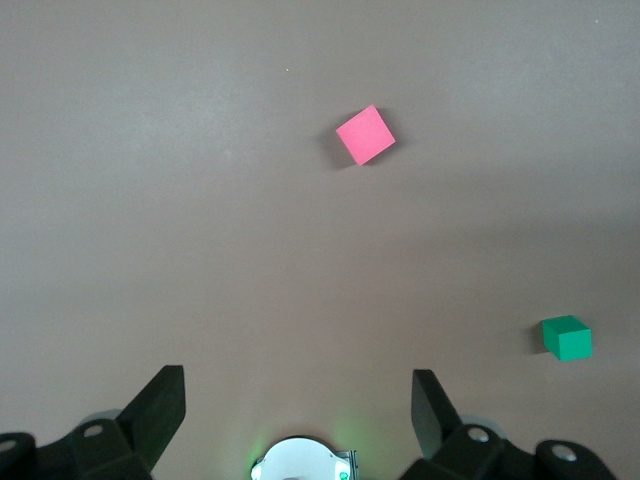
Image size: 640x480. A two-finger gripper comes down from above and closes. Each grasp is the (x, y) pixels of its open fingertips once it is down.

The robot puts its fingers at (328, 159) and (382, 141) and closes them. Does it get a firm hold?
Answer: No

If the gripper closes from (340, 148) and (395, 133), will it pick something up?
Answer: Yes

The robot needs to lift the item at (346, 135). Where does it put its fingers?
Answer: [[341, 152], [388, 119]]

